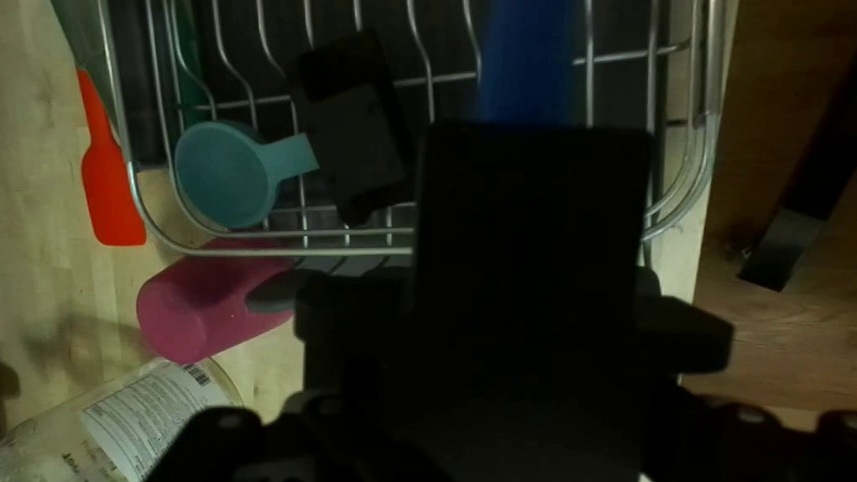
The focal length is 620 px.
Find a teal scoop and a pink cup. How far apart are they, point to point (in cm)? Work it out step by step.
Teal scoop: at (224, 176), depth ≈ 39.6 cm
Pink cup: at (195, 308), depth ≈ 36.1 cm
Offset in the image plane ≈ 8.5 cm
Depth offset = 39.6 − 36.1 = 3.5 cm
Straight-line distance = √(offset in the image plane² + depth offset²) = √(8.5² + 3.5²) = 9.2 cm
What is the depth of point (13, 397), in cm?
64.0
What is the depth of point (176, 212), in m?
0.517
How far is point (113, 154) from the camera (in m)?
0.517
